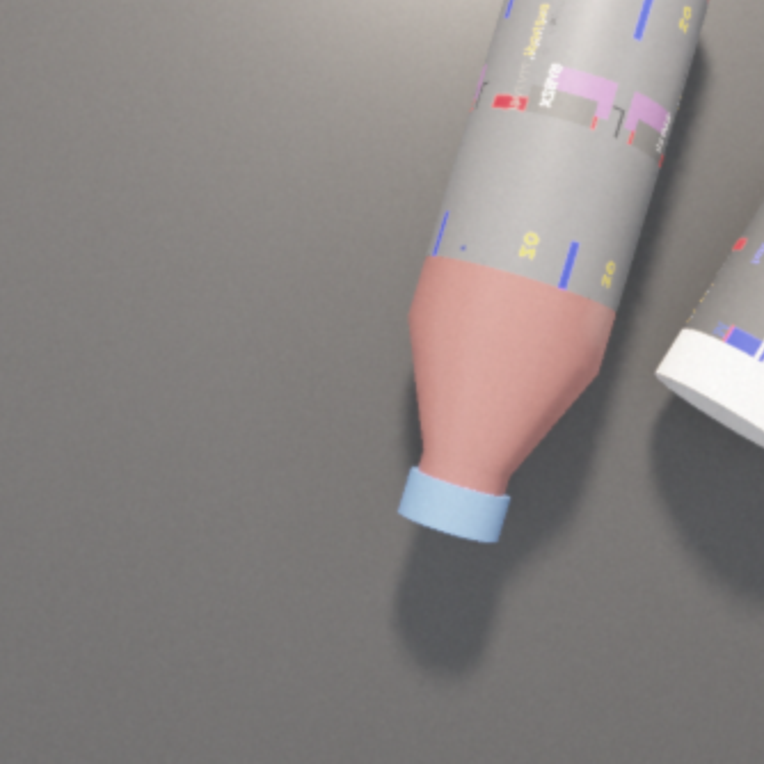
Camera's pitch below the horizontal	87°
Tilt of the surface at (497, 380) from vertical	66°
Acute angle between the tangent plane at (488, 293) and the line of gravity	72°
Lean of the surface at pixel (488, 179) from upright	52°
